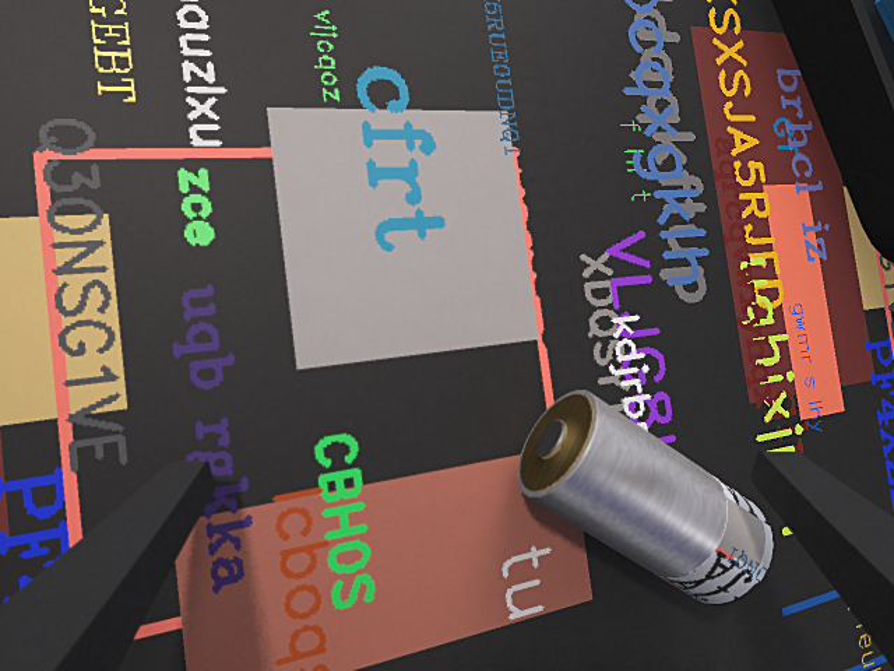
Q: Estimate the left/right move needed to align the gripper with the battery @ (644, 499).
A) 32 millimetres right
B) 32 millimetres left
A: A) 32 millimetres right
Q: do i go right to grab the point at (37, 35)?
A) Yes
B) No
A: B) No
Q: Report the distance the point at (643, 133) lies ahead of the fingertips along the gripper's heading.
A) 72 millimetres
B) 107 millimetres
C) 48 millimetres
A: A) 72 millimetres
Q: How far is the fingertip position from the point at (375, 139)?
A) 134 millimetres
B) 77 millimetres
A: B) 77 millimetres
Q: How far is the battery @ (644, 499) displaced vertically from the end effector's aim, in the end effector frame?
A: 8 millimetres down
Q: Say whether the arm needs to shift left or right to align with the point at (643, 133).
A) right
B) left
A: A) right
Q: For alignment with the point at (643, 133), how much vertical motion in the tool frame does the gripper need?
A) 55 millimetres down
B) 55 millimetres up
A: B) 55 millimetres up
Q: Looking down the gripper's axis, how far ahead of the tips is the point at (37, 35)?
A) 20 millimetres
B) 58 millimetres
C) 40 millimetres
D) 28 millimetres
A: C) 40 millimetres
